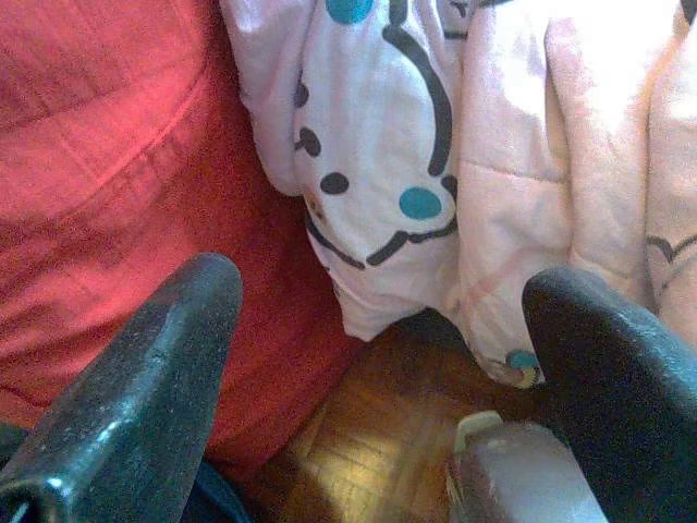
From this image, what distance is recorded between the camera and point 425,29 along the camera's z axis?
0.817 feet

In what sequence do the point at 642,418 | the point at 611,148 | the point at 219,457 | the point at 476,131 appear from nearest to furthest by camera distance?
the point at 642,418
the point at 611,148
the point at 476,131
the point at 219,457

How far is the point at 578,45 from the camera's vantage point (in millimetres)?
227

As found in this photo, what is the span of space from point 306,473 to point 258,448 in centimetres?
9.0

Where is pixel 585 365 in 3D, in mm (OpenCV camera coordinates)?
(43, 19, 80)

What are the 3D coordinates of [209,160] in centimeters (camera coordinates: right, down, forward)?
(-9.7, -6.9, 30.9)

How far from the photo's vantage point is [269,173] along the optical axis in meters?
0.37

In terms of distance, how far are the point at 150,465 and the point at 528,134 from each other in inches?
9.39

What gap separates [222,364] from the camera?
0.09m

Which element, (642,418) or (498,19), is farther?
(498,19)

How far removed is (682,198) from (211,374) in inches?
8.43

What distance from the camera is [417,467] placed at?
564 millimetres

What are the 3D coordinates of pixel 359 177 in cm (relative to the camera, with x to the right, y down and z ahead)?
(0.8, -5.7, 30.5)

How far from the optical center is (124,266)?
274 mm

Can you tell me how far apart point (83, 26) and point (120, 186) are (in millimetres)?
81

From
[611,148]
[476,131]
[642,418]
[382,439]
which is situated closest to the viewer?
[642,418]

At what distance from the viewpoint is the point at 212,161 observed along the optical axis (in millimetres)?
314

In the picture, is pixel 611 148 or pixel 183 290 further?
pixel 611 148

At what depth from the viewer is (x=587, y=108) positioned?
223mm

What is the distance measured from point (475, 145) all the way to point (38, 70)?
21.2cm

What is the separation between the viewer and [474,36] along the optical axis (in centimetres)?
23.9

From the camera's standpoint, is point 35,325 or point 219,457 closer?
point 35,325

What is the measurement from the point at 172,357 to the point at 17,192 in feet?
0.58
